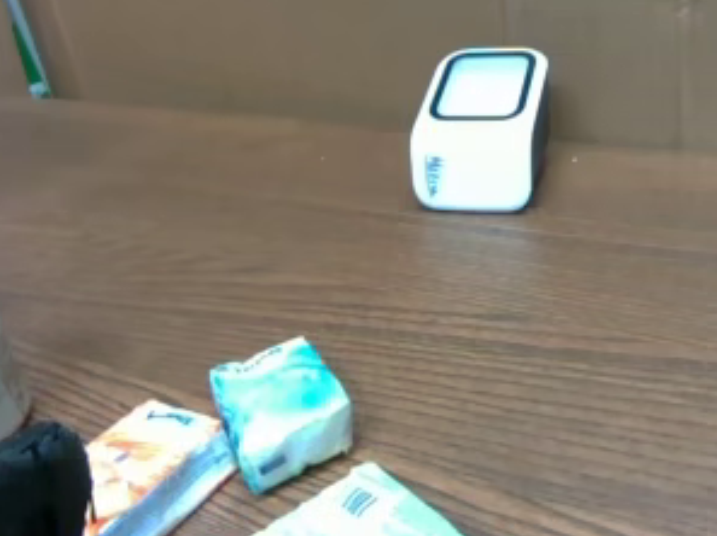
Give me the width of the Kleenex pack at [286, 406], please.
0.054 metres

